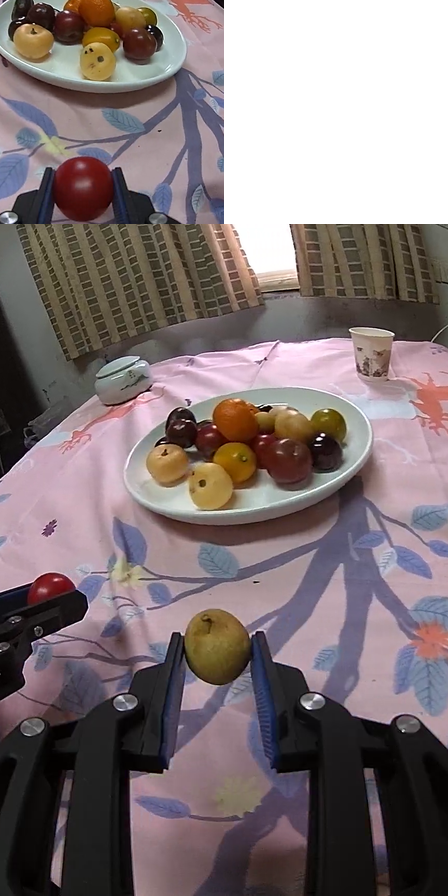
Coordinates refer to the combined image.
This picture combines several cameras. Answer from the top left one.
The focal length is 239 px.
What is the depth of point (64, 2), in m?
0.359
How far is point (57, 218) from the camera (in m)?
0.159
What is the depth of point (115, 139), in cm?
21.4
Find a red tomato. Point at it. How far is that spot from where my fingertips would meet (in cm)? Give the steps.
Where the fingertips would meet: at (81, 175), depth ~ 13.1 cm
Red tomato: at (83, 193), depth ~ 10.1 cm
Forward = object depth - fingertip depth = 10.1 - 13.1 = -3.0 cm
Right of the fingertips ~ 0.1 cm
Down from the fingertips ~ 0.1 cm
Straight-line distance = sqrt(forward**2 + right**2 + down**2) = sqrt((-3.0)**2 + 0.1**2 + 0.1**2) = 3.0 cm
